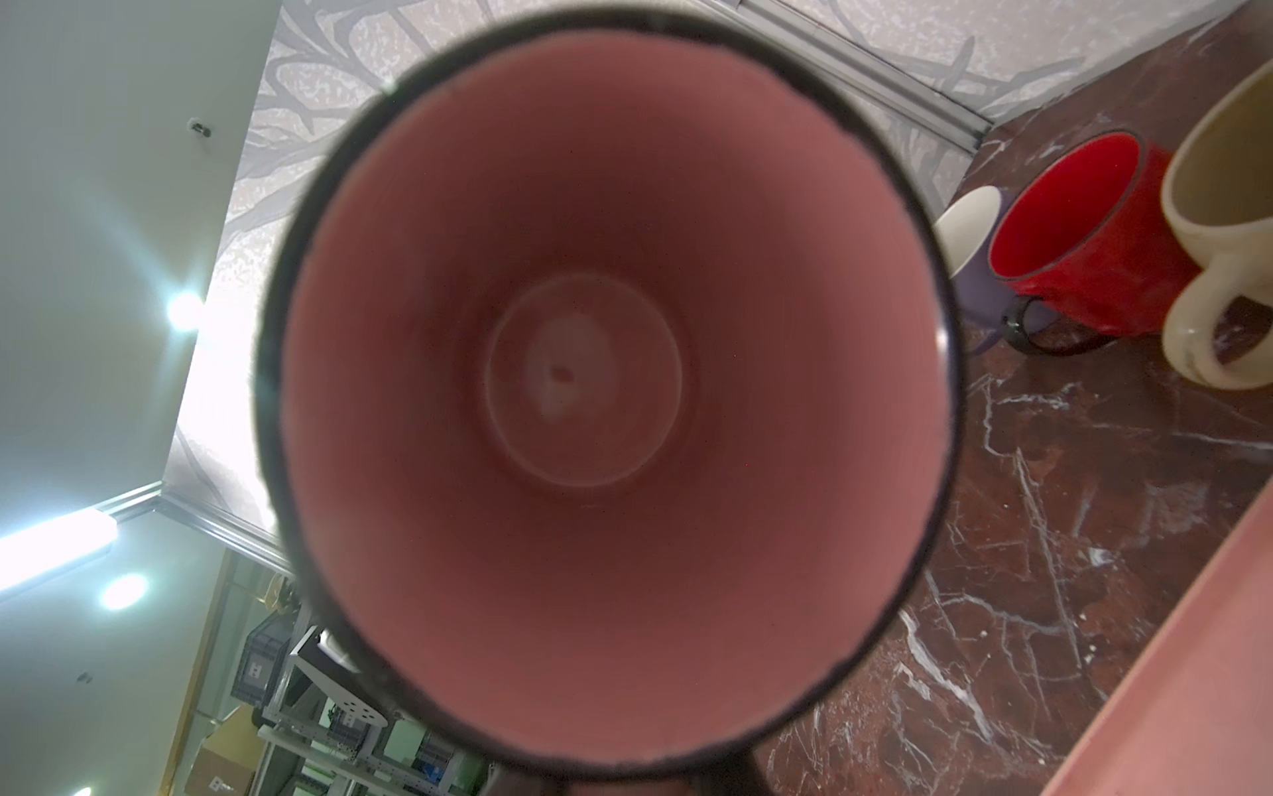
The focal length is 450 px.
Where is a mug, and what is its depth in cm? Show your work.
Location: (1085, 250)
Opposite edges: (1063, 155), (1110, 341)
Apparent span = √((1110 - 1063)² + (341 - 155)²) = 192 px
True span ≈ 11.4 cm
Depth = focal length × true span / apparent span = 450 × 11.4 / 192 = 26.7 cm
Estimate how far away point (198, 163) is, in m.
1.662
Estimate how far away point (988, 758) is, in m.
0.257
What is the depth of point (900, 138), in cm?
61.7
